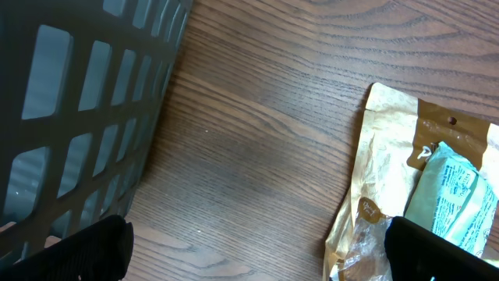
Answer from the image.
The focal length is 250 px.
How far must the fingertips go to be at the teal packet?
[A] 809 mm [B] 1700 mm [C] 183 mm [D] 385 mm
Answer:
[C]
